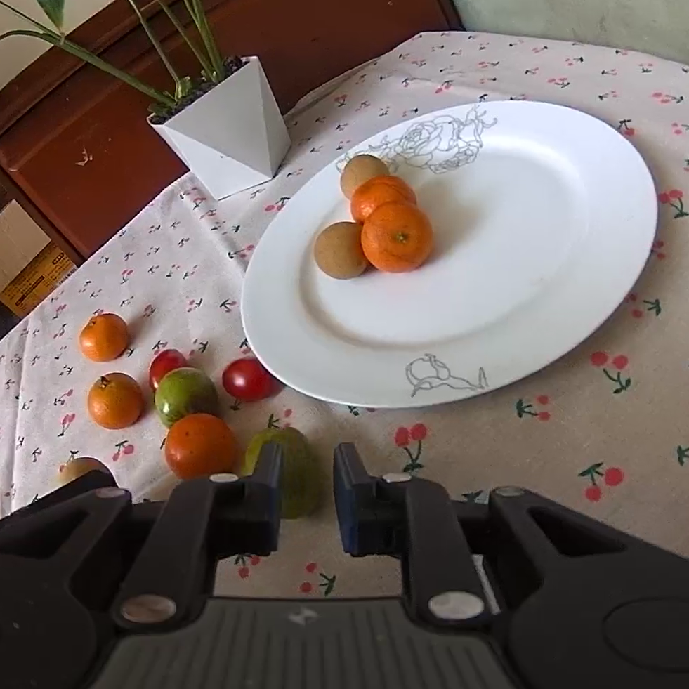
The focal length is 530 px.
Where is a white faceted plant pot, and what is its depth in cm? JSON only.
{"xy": [232, 136], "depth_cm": 35.8}
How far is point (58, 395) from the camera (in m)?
0.33
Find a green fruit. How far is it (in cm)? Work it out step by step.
Pixel: (185, 390)
Opposite edges: (154, 402), (214, 387)
Size in pixels = √((214 - 154)² + (402 - 387)²) = 62 px
Physical size ≈ 2.8 cm
Distance from the camera = focal length × physical size / size in pixels = 530 × 2.8 / 62 = 23.9 cm
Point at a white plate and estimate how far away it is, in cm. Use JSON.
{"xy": [536, 200], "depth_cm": 21.9}
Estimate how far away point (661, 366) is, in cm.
14.8
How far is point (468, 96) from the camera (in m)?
0.32
